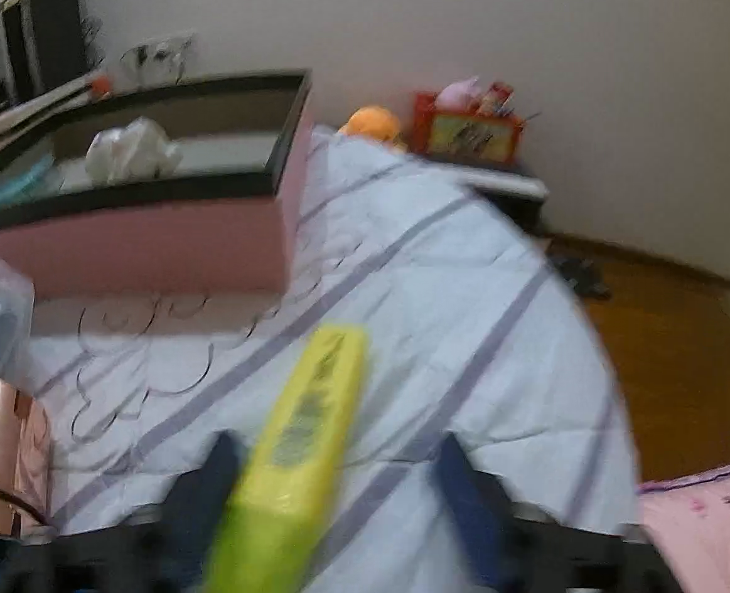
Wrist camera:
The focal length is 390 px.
### Q: distance between the surface at <297, 150> and the surface at <45, 131>?
305mm

### How far off is the surface at <5, 395> from whoever took this picture?
81mm

### Which has the larger depth value, the surface at <426, 358> or the surface at <189, 398>?
the surface at <426, 358>

### Estimate the distance that separates the surface at <426, 358> and the surface at <189, 398>.
88mm

### Find the real distance, not the image one, between the surface at <34, 457> and the surface at <5, 395>.
23mm

### Can you tell how far the surface at <34, 457> is from the camera?
82mm

### What depth does the camera see the surface at <45, 131> at?
267mm

